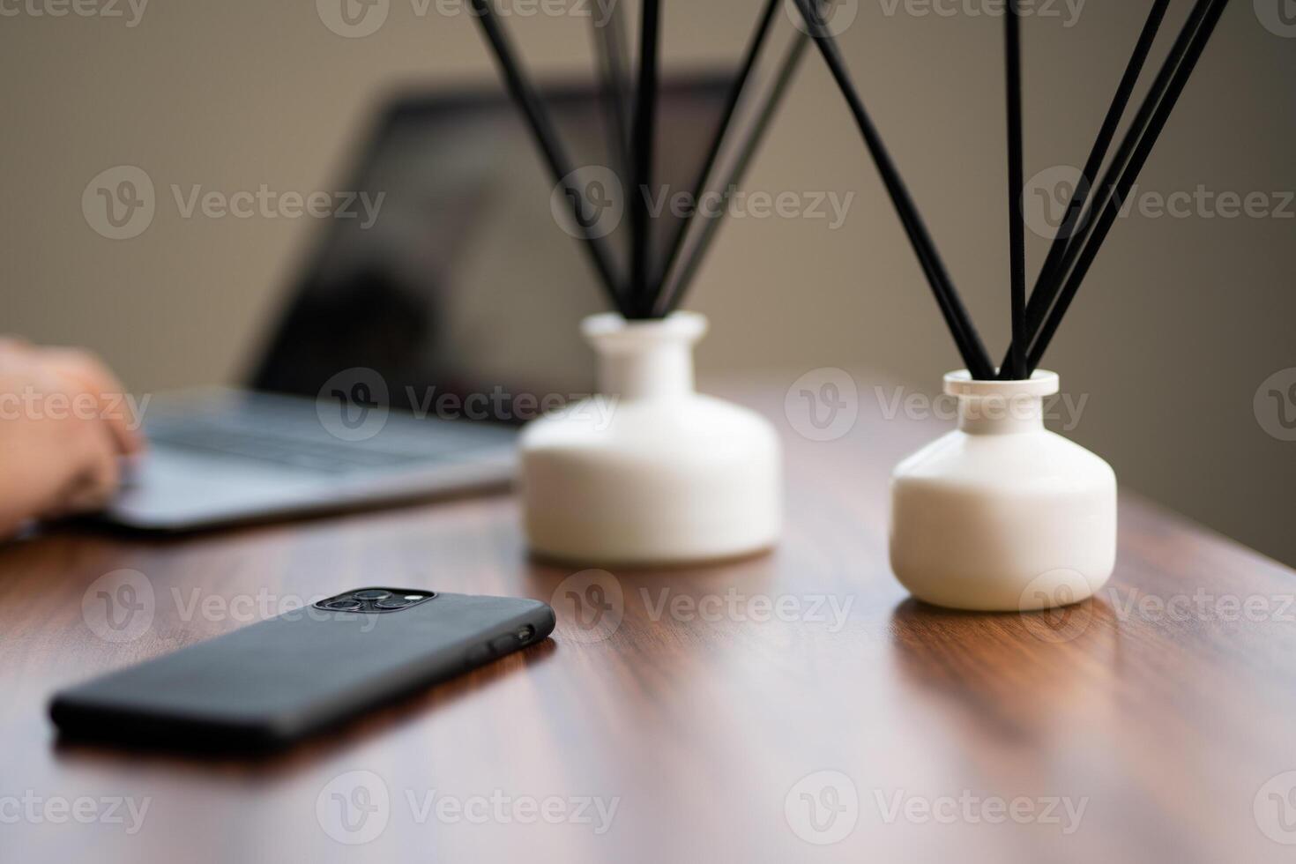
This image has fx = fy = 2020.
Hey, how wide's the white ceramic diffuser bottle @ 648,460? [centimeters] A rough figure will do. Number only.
9
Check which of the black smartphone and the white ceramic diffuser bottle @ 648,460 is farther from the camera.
white ceramic diffuser bottle
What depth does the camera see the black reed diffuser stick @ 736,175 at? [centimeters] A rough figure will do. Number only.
71
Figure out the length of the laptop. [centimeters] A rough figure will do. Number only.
33
